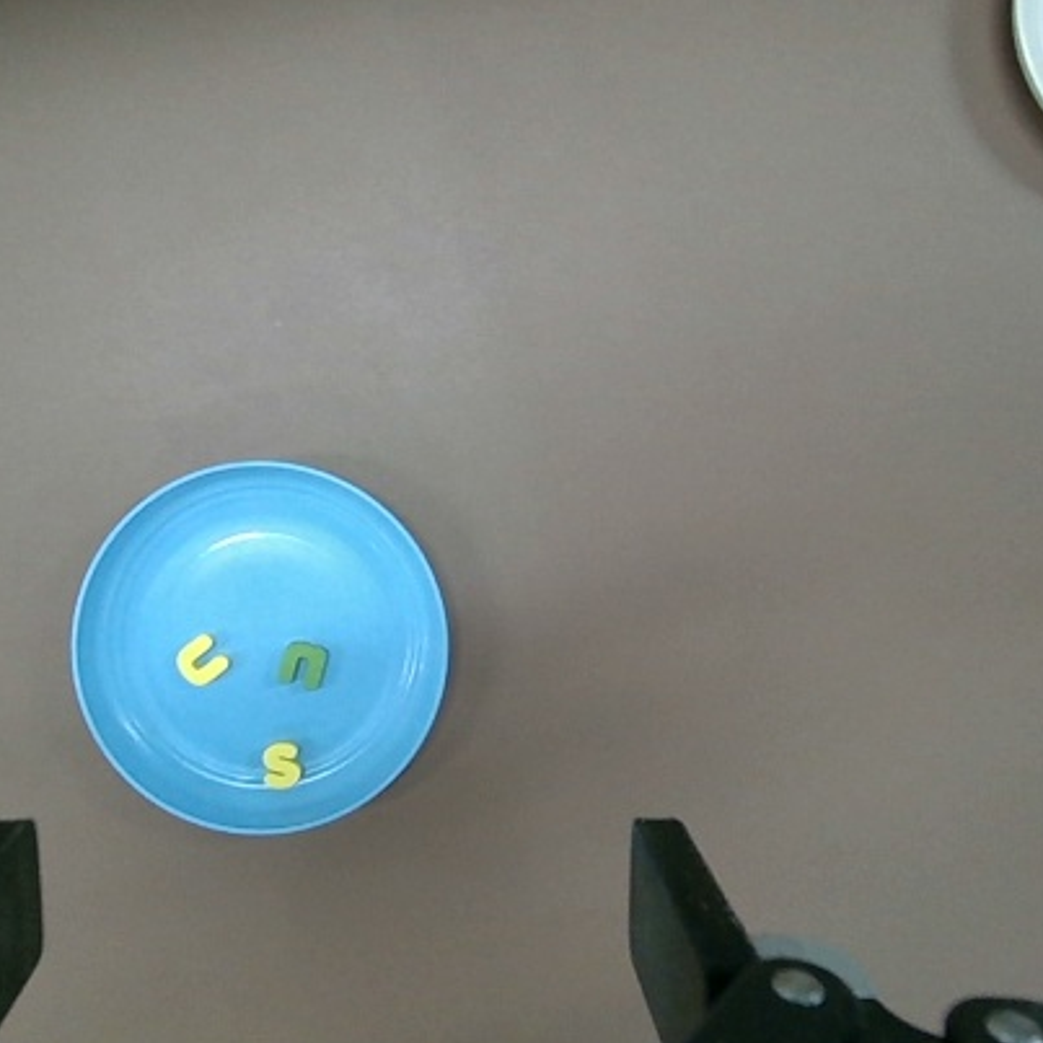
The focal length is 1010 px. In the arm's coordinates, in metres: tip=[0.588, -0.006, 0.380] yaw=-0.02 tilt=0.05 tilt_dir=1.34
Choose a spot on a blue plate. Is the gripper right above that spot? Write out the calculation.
Blue plate: pixel (270, 560)
Going straight down, the gripper lands at: (377, 549)
Offset right in the picture ≈ -0.058 m
Offset up in the picture ≈ -0.005 m
Picture right, in the arm's axes = (cos(yaw), sin(yaw)) = (cos(-0.02), sin(-0.02)) = (1.000, -0.020)
Picture up, in the arm's axes = (-sin(yaw), cos(yaw)) = (0.020, 1.000)
Move = offset right × picture right + offset up × picture up = -0.058 × (1.000, -0.020) + (-0.005) × (0.020, 1.000) = (-0.058, -0.004) m
Target = tip + move = (0.588, -0.006) + (-0.058, -0.004) = (0.530, -0.010) m
Distance to move = √((-0.058)² + (-0.004)²) = 0.058 m
Lined up (within 0.02 m)? 0.058 ≥ 0.02, so no
